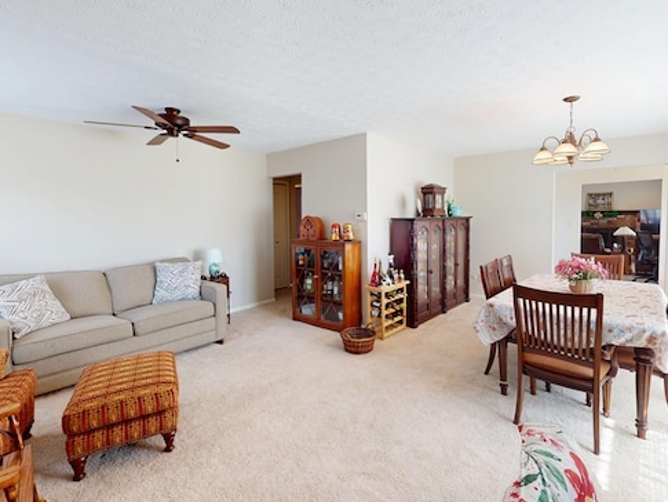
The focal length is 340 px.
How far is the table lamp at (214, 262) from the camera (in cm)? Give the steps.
Edges: (213, 248), (213, 277)
True span ≈ 38.0 cm
Span in pixels = 277 − 248 = 29 px
Distance = focal length × true span / span in pixels = 340 × 38.0 / 29 = 445.5 cm
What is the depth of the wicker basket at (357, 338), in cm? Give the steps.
Edges: (340, 337), (376, 337)
True span ≈ 35.2 cm
Span in pixels = 376 − 340 = 36 px
Distance = focal length × true span / span in pixels = 340 × 35.2 / 36 = 332.4 cm
